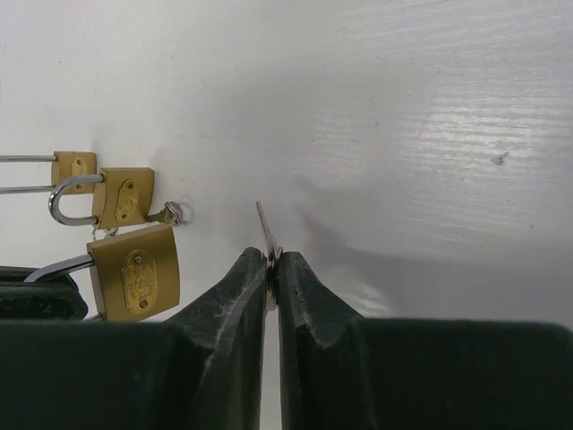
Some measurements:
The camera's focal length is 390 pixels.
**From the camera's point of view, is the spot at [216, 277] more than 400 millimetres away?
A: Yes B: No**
B

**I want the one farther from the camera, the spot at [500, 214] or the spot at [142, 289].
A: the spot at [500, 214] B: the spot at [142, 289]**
B

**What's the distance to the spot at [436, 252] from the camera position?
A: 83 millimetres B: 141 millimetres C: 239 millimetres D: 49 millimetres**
B

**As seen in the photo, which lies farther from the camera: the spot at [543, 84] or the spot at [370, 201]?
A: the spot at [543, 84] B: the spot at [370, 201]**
B

